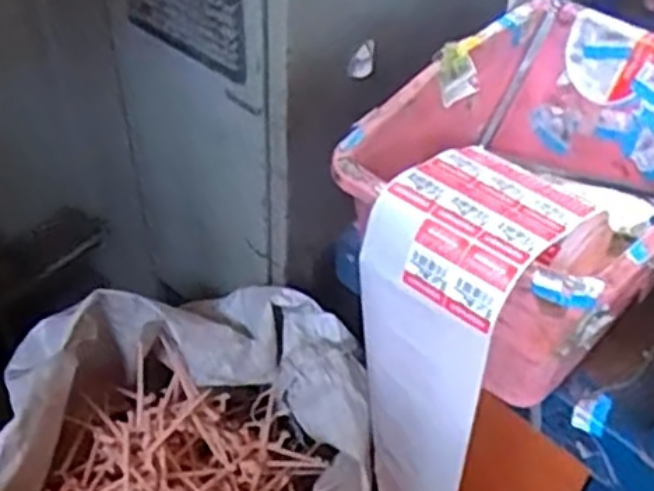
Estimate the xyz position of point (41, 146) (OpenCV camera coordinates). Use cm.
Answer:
(-28.4, -9.8, 84.1)

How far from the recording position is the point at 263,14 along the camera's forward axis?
611mm

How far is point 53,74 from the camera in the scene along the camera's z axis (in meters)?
0.76

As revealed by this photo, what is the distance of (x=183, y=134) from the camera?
0.82 metres

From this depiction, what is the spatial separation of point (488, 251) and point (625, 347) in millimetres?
177

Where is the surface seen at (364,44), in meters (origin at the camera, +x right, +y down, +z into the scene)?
(0.028, -0.156, 0.687)

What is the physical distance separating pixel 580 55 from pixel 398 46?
179 millimetres

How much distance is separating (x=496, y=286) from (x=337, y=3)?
11.24 inches

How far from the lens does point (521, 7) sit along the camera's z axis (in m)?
0.56

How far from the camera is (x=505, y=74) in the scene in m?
0.58

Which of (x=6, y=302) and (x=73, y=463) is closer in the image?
(x=73, y=463)

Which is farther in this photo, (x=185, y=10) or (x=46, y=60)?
(x=46, y=60)

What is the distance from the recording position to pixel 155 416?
2.768 feet

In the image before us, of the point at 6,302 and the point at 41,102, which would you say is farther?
the point at 6,302

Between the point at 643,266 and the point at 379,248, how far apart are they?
0.14 meters

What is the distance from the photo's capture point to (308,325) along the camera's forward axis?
2.616 feet

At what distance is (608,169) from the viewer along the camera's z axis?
620 mm

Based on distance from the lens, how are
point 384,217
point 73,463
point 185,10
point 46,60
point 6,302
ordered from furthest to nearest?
1. point 6,302
2. point 73,463
3. point 46,60
4. point 185,10
5. point 384,217

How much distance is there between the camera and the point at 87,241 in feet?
3.08

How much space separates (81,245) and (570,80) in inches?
22.31

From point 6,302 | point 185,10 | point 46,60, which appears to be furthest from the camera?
point 6,302

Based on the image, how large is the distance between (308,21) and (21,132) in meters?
0.35

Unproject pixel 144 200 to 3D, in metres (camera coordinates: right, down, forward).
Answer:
(-0.197, -0.048, 0.916)
